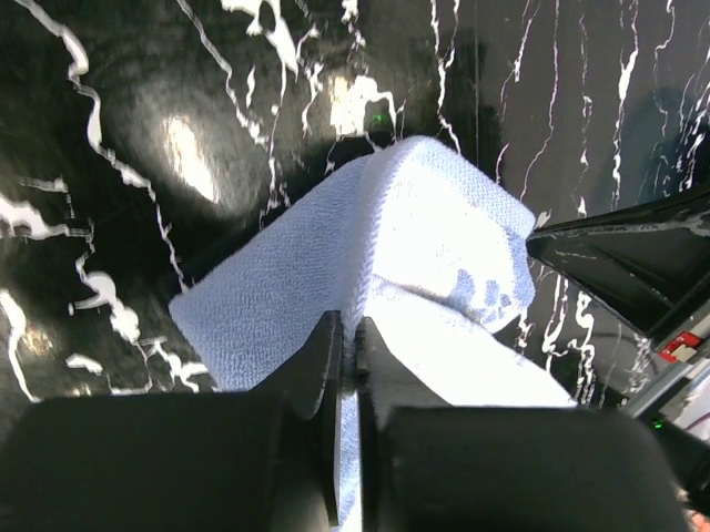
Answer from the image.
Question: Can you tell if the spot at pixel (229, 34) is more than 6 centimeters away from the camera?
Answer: Yes

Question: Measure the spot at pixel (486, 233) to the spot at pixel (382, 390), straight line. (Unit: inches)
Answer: 6 inches

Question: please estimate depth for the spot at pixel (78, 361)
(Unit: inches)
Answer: 6 inches

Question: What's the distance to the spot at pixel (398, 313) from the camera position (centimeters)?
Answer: 20 centimeters

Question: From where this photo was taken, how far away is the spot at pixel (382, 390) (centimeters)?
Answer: 8 centimeters

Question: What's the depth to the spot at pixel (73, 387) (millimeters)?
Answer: 151 millimeters

